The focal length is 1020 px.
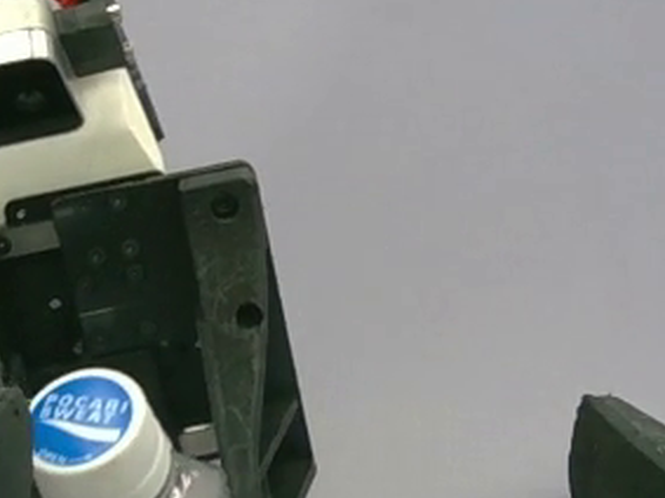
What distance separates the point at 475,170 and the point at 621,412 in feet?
2.399

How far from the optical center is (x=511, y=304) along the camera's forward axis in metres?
0.923

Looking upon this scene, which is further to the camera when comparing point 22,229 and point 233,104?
point 233,104

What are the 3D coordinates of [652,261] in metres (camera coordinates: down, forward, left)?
(0.012, 0.945, -0.295)

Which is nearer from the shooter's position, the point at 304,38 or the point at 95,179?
the point at 95,179

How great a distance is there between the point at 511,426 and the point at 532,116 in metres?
0.311

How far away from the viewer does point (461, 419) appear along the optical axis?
0.962 metres

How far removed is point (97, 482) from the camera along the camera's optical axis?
8.62 inches

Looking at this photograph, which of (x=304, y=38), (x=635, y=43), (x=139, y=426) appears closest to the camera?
(x=139, y=426)

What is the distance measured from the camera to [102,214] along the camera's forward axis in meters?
0.299

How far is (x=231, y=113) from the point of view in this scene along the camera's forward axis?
77.7cm

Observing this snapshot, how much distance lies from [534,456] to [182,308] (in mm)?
763

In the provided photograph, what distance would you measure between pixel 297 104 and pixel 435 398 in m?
0.319

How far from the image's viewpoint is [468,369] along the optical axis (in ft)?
3.089

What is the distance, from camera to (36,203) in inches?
12.25

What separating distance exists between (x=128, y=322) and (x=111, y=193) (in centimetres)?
4.0

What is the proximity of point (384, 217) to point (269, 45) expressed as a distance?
0.176 m

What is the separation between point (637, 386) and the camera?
3.352 feet

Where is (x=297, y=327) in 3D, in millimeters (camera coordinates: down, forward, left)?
(68, 873, 30)

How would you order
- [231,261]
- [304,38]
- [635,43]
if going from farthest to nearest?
1. [635,43]
2. [304,38]
3. [231,261]

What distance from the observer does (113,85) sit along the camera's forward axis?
30.5 cm

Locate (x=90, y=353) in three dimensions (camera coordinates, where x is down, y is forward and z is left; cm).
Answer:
(3.2, 30.9, 7.4)

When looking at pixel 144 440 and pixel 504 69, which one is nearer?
pixel 144 440
